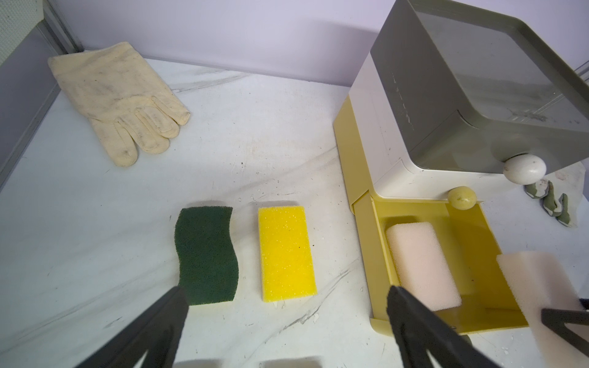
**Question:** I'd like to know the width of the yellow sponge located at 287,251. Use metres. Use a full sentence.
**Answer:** The real width of the yellow sponge located at 287,251 is roughly 0.069 metres.

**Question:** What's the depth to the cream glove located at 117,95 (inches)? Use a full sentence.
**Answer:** Measured from the camera, the cream glove located at 117,95 is 13.7 inches away.

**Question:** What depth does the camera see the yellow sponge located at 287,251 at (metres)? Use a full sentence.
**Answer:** From the lens, the yellow sponge located at 287,251 is about 0.281 metres away.

